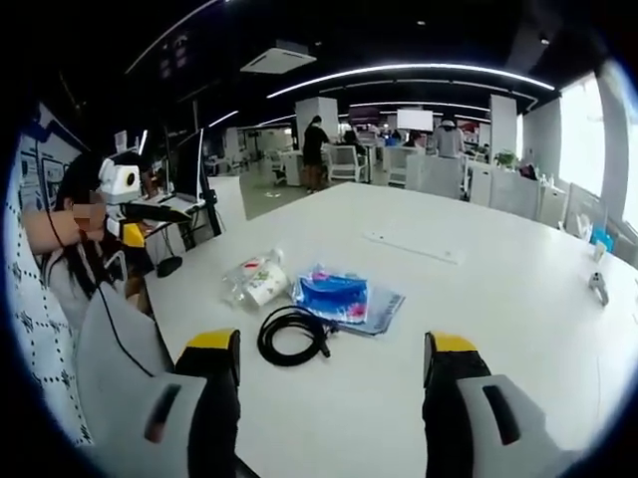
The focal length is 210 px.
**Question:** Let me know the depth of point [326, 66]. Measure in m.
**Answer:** It's 3.230 metres away.

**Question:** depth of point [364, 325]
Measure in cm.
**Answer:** Roughly 32.8 centimetres from the viewpoint.

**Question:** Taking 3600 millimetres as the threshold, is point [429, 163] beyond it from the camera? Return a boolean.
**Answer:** false

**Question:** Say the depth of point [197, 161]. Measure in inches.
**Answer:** Close to 21.5 inches.

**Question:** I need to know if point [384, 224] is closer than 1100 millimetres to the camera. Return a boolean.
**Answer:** true

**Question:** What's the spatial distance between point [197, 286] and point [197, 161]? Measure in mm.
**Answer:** Somewhere around 391 millimetres.

